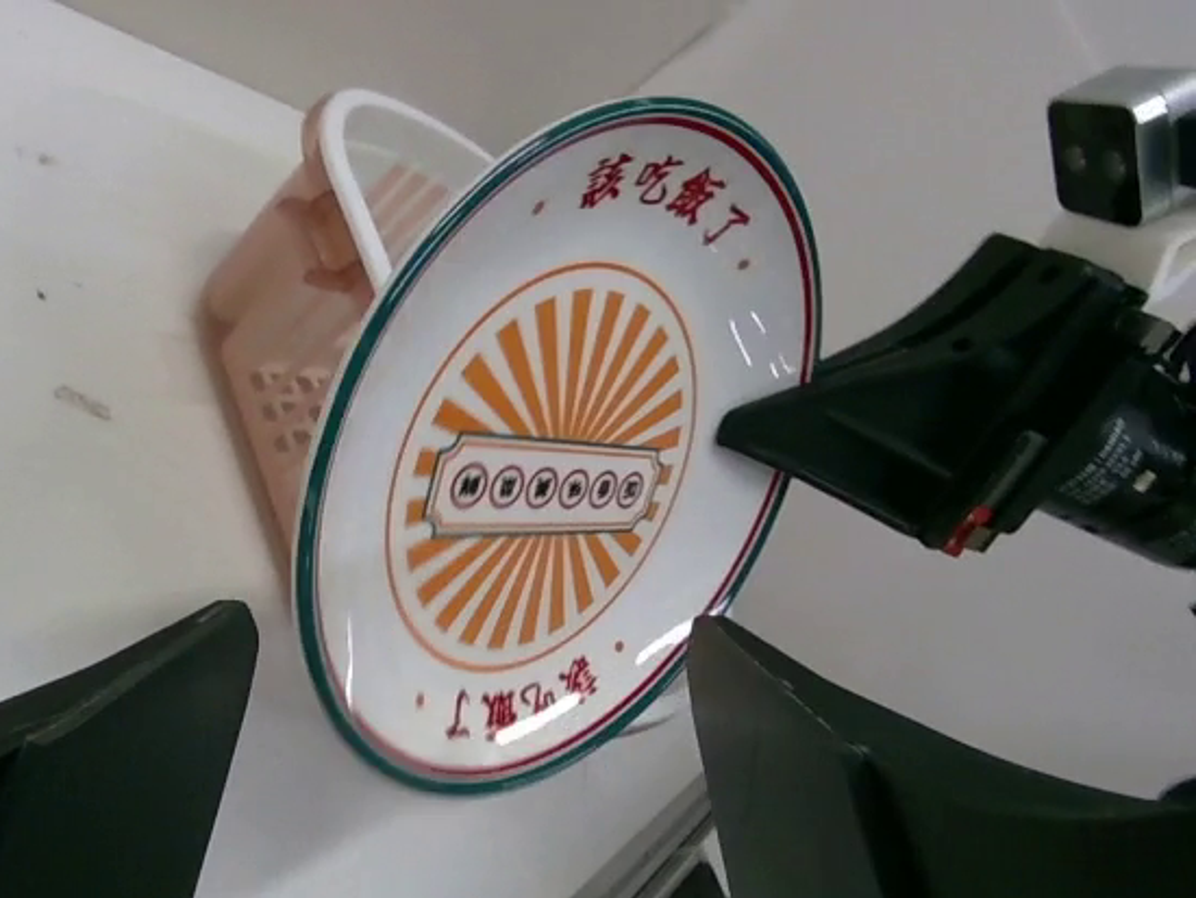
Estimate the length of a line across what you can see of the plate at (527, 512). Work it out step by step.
Actual size ≈ 18.3 cm
Edges: (392, 776), (723, 112)
Apparent size = √((723 − 392)² + (776 − 112)²) = 742 px
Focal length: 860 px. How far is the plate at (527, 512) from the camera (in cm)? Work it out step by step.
Depth = focal length × actual size / apparent size = 860 × 18.3 / 742 = 21.2 cm
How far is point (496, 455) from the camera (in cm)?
21.3
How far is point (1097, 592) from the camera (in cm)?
74.2
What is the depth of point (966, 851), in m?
0.06
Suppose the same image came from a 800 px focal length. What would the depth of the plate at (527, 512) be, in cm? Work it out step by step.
Depth = focal length × actual size / apparent size = 800 × 18.3 / 742 = 19.7 cm
